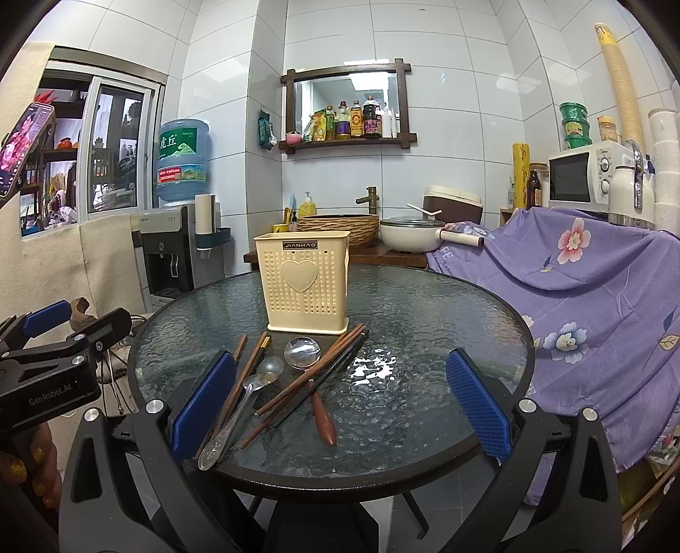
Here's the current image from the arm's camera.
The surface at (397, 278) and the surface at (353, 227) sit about 41.6 cm from each other.
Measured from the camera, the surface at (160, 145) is 88.7 cm away.
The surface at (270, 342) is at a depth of 39.1 cm.
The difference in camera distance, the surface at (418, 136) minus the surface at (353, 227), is 19.3 cm.
